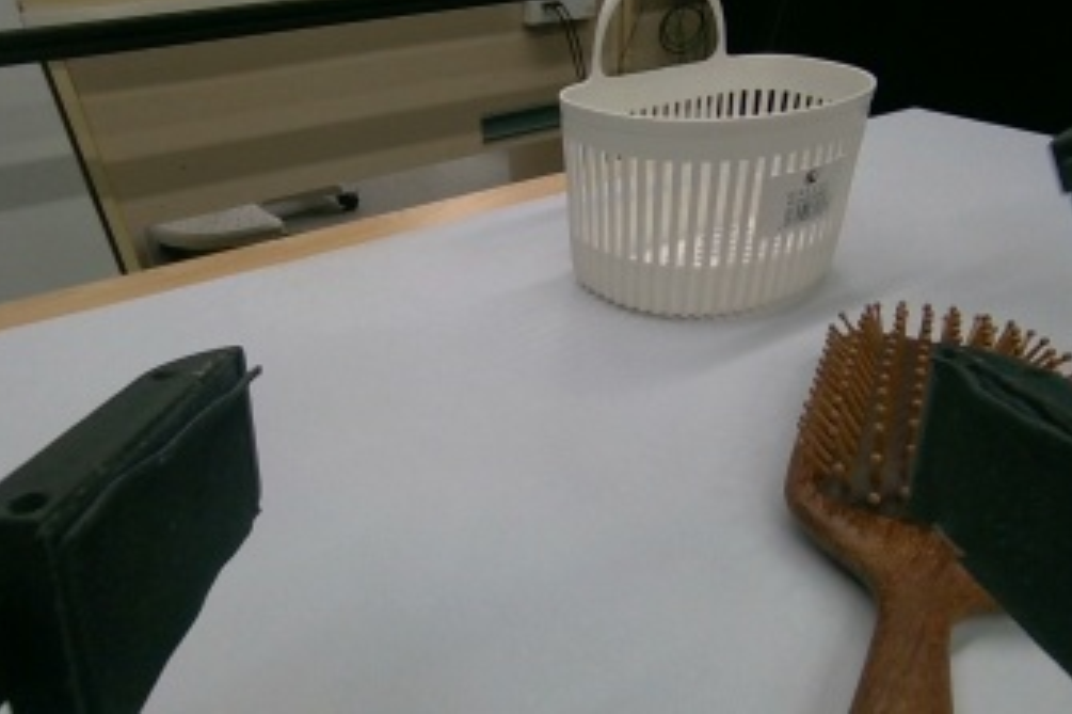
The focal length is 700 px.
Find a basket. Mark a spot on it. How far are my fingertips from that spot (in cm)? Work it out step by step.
Where the fingertips would meet: at (565, 376), depth ≈ 11.4 cm
Basket: at (712, 145), depth ≈ 29.6 cm
Ahead = object depth - fingertip depth = 29.6 - 11.4 = 18.2 cm
Right of the fingertips ≈ 7.8 cm
Down from the fingertips ≈ -8.6 cm
Total distance = sqrt(ahead^2 + right^2 + down^2) = sqrt(18.2^2 + 7.8^2 + (-8.6)^2) = 21.6 cm
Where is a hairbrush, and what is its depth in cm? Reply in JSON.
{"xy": [846, 488], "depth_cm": 21.4}
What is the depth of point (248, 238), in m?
1.876
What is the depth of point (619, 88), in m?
0.375
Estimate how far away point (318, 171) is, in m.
1.470
